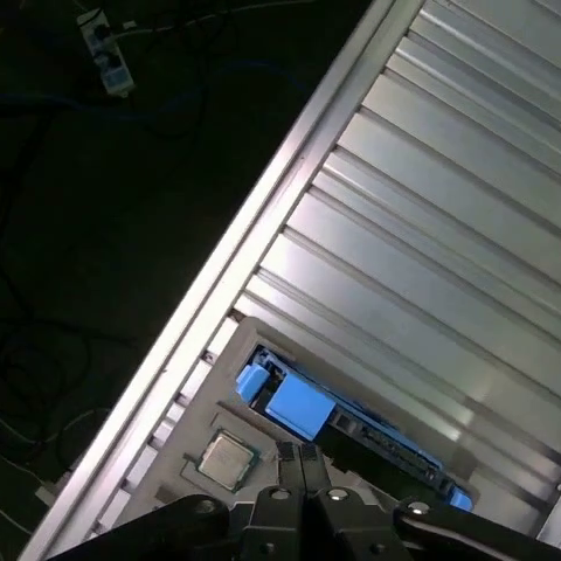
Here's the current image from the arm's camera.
Please work out how wide the square processor chip is.
A: 4 cm B: 2 cm

A: 4 cm

For the log: distance between the ribbed tabletop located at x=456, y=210 and the square processor chip located at x=224, y=459?
A: 27 cm B: 6 cm C: 13 cm

A: 27 cm

Depth estimate for the pale grey fixture tray, please.
A: 36 cm B: 19 cm

A: 36 cm

How far is it from the pale grey fixture tray located at x=193, y=414 over to the disk located at x=304, y=409?
A: 17 cm B: 37 cm

A: 17 cm

